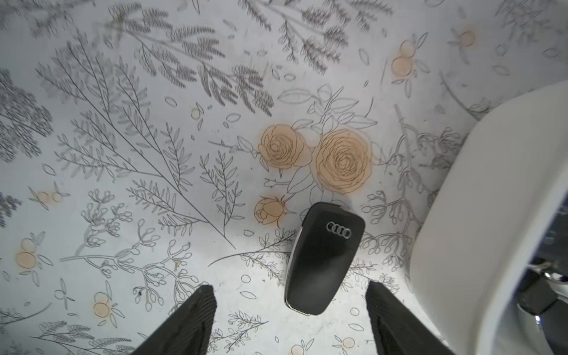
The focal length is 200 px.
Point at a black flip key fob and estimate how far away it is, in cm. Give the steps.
Pixel: (328, 239)
Endpoints: (299, 311), (341, 207)
Apparent span = sqrt((341 - 299)^2 + (311 - 207)^2) = 112 px
Real span: about 6.5 cm
Depth = focal length * real span / apparent span = 200 * 6.5 / 112 = 11.6 cm
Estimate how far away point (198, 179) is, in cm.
13.0
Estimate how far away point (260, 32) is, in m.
0.12
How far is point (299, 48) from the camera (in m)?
0.12
